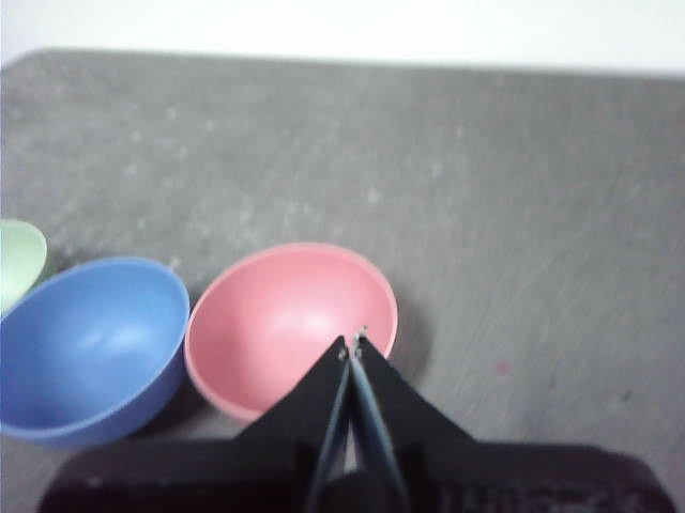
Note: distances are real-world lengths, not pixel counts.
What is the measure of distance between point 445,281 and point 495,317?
56mm

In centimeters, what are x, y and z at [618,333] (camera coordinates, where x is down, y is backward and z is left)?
(6.4, -39.4, -21.7)

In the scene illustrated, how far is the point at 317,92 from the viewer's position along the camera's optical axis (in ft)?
2.352

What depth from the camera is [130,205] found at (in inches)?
21.88

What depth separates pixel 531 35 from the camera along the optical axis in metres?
0.696

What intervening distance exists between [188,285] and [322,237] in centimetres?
13.9

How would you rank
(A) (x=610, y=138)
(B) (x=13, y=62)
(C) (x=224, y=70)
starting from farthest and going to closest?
1. (B) (x=13, y=62)
2. (C) (x=224, y=70)
3. (A) (x=610, y=138)

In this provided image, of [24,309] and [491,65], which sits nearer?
[24,309]

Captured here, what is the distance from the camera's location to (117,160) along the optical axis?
2.042ft

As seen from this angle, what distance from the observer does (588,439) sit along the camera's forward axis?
338mm

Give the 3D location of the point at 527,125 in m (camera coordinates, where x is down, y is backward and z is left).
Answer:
(-0.166, -0.618, -0.224)

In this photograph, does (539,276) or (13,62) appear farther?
(13,62)

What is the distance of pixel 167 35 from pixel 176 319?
2.090ft

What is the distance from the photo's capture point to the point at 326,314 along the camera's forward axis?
40.5 cm

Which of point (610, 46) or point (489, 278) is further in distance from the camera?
point (610, 46)

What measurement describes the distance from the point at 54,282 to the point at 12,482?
147 mm

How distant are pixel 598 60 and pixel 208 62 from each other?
0.607 metres

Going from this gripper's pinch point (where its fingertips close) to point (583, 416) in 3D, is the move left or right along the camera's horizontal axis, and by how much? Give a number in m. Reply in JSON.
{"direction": "right", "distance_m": 0.167}

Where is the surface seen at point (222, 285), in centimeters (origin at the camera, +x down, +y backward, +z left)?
(2.4, -37.1, 9.9)

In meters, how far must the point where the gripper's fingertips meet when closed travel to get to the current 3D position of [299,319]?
0.290

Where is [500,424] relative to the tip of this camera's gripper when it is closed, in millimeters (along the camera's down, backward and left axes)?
(93, -226, -107)

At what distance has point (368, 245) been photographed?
48.7 cm

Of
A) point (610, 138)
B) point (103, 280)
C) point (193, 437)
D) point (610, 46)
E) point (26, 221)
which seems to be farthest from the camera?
point (610, 46)

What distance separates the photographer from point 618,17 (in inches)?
25.69

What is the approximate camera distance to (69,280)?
0.383 metres

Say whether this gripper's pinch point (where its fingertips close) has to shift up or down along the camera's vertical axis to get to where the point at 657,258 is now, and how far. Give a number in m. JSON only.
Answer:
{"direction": "up", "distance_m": 0.027}
